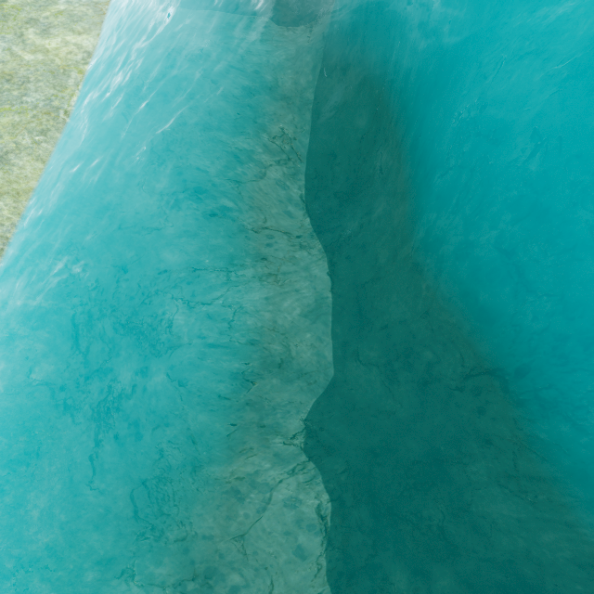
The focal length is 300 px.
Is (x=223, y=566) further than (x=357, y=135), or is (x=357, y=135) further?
(x=357, y=135)

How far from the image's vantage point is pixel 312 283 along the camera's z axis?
993cm

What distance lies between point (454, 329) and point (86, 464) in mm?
9721

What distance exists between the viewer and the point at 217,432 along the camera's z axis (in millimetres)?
7930

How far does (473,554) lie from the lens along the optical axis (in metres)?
7.96

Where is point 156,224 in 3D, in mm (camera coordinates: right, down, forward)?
(-4427, -2294, 9352)

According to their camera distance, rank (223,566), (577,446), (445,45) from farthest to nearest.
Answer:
(223,566), (445,45), (577,446)

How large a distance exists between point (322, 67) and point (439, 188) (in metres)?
9.02

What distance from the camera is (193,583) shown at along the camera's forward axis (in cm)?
769

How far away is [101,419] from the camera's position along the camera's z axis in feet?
26.0

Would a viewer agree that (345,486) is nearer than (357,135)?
Yes

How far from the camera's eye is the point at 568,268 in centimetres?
400

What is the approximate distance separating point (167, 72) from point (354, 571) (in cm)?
1759

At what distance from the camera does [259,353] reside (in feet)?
28.7

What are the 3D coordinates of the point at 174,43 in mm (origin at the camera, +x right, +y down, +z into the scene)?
(-4732, -9842, 11516)

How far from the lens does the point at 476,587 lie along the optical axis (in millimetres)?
8531

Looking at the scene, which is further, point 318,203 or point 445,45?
point 318,203

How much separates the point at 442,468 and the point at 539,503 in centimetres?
335

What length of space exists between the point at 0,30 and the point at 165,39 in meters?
5.92

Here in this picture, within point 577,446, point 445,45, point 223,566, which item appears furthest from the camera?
point 223,566

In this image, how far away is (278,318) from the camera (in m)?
9.31

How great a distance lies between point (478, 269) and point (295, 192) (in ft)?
27.1

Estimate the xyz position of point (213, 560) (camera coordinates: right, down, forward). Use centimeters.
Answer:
(-221, 691, 780)
